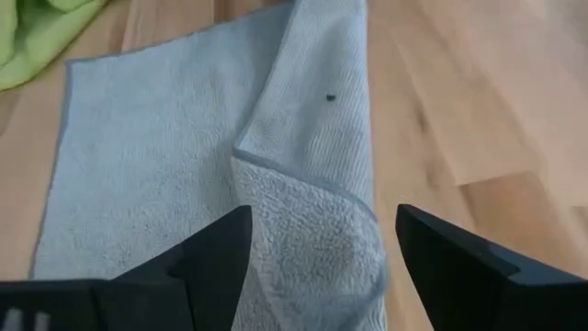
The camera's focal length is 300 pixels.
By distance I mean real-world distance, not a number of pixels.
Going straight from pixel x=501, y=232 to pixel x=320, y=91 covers 12cm.
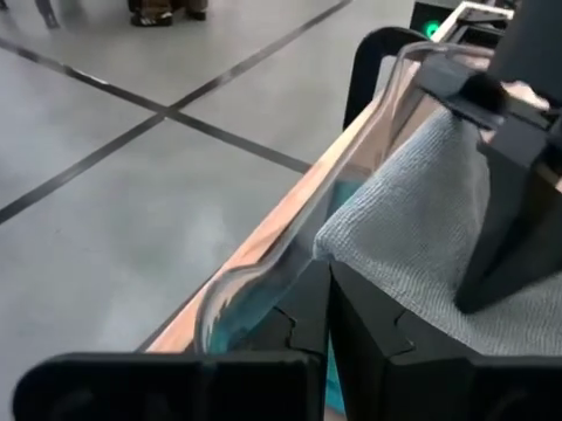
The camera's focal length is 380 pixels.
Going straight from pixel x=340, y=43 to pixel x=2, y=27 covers 236cm.
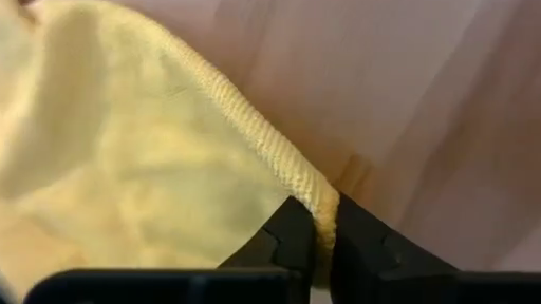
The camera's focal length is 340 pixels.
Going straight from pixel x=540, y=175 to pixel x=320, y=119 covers 8cm.
